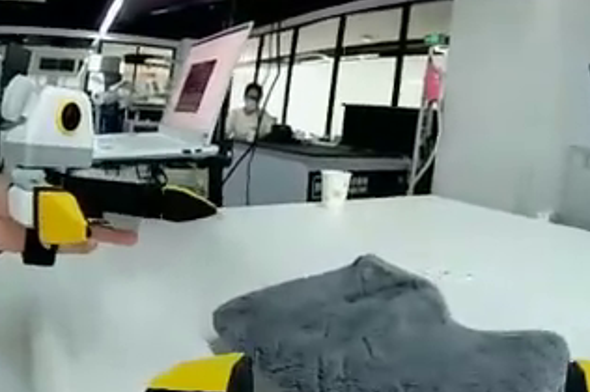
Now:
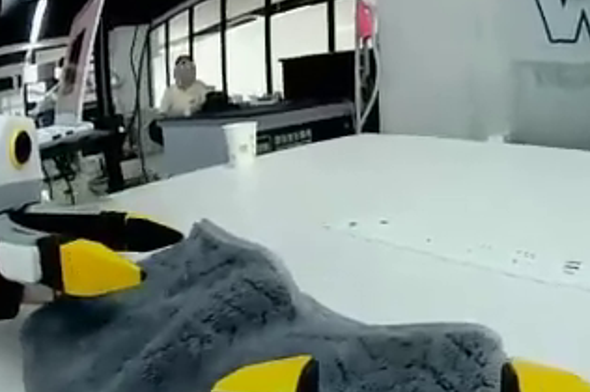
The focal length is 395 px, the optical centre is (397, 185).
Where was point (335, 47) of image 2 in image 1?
[398, 102]
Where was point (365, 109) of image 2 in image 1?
[420, 167]
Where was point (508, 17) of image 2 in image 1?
[566, 100]
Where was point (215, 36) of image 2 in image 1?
[282, 68]
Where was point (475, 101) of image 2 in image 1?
[525, 177]
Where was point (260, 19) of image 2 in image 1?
[328, 60]
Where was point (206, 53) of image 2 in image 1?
[270, 83]
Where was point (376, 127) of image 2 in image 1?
[429, 187]
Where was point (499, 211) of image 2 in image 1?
[550, 279]
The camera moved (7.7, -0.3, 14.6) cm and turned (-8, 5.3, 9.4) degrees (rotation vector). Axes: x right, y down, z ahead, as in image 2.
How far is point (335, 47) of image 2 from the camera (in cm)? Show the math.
Match in image 1: (398, 102)
Lens distortion: too large to triangulate
Estimated depth ≈ 377.2 cm
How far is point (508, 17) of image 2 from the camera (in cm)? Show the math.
Match in image 1: (566, 100)
Lens distortion: too large to triangulate
Estimated depth ≈ 239.1 cm
